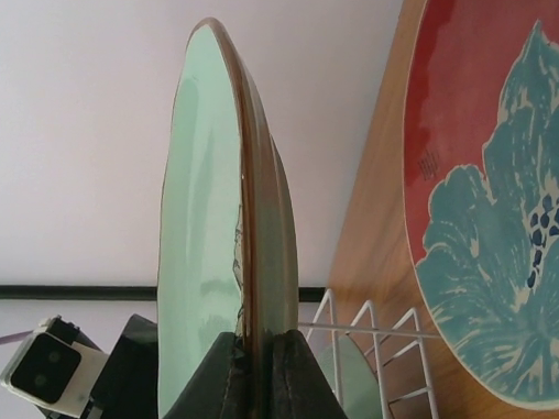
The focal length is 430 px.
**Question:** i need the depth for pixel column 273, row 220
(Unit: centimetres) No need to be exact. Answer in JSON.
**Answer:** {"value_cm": 10}

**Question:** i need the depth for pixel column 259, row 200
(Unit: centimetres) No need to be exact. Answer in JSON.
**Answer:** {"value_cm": 9}

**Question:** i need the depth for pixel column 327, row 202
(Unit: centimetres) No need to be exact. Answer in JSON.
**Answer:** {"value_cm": 69}

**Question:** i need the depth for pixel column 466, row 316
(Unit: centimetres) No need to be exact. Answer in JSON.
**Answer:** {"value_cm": 22}

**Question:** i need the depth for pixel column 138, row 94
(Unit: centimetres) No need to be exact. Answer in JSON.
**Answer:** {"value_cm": 49}

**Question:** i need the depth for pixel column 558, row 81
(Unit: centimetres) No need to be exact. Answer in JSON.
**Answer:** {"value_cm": 17}

